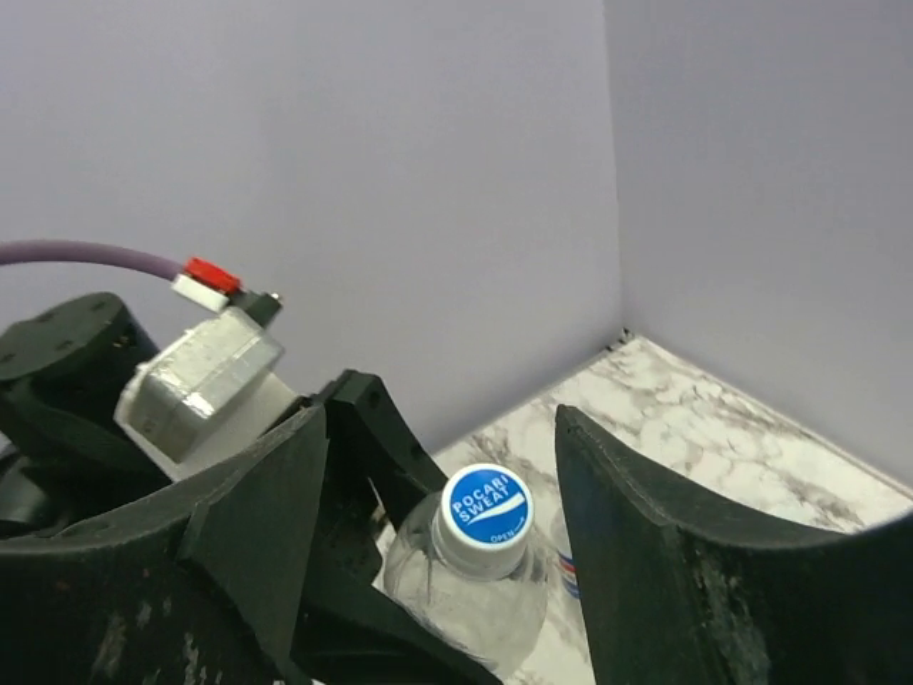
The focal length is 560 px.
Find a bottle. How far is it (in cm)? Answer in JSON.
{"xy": [467, 560], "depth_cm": 17.3}
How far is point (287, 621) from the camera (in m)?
0.116
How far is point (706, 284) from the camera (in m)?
0.820
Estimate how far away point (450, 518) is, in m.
0.170
